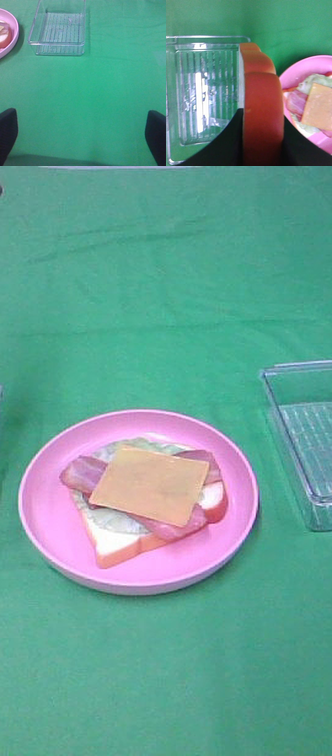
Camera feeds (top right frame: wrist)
the point at x=270, y=87 vs the point at x=309, y=41 farther:
the point at x=309, y=41
the point at x=303, y=150 camera distance:
6.9 centimeters
depth to the cheese slice near x=325, y=107:
32.5 centimeters
more distant: the point at x=295, y=66 or the point at x=301, y=134:
the point at x=295, y=66
